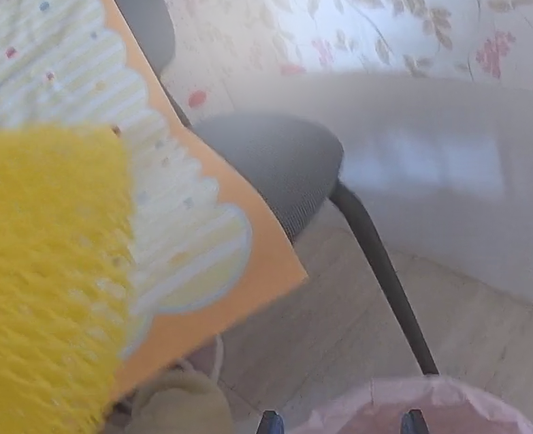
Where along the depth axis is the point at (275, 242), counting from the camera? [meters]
0.296

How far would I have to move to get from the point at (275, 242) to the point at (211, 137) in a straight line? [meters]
0.225

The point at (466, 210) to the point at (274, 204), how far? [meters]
0.478

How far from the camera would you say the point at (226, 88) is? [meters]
0.994

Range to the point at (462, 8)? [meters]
0.452

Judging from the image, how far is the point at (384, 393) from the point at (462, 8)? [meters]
0.472

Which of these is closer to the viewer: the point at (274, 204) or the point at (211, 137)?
point at (274, 204)

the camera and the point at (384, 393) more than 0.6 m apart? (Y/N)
N

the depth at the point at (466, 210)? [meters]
0.658

